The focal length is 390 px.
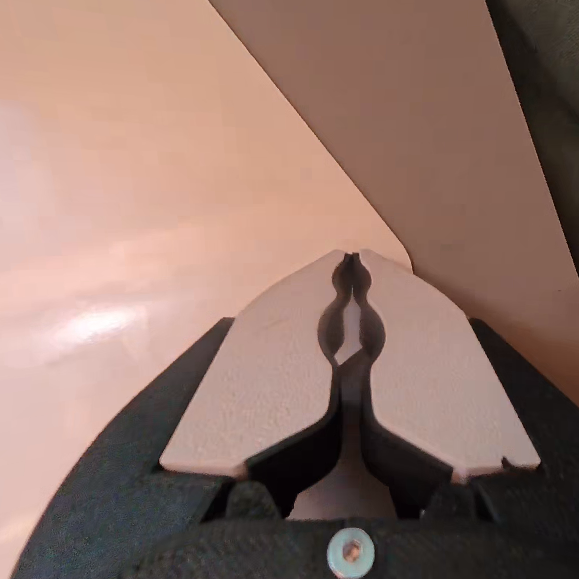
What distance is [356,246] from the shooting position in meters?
0.148

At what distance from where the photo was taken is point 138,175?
160 millimetres

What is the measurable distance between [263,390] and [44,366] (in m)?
0.113

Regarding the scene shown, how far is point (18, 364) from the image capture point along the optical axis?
0.160m

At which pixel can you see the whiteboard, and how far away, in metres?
(62,169), 0.164 metres

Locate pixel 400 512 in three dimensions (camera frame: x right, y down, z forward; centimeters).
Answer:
(4.1, 8.0, 13.8)

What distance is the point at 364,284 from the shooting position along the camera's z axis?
11.4 cm

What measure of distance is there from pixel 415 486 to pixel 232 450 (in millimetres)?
33

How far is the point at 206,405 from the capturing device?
3.06 inches

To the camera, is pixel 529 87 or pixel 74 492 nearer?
pixel 74 492

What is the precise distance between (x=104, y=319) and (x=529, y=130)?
18.2 centimetres

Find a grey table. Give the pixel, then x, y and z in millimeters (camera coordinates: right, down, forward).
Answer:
(341, 16), at (23, -110, 156)

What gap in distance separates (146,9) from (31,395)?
152 mm

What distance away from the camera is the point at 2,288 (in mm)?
163

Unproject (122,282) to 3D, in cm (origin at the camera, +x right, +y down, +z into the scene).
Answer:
(-5.9, -0.3, 15.8)

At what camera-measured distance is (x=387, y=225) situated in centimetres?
14.7

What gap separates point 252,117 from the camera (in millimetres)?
157
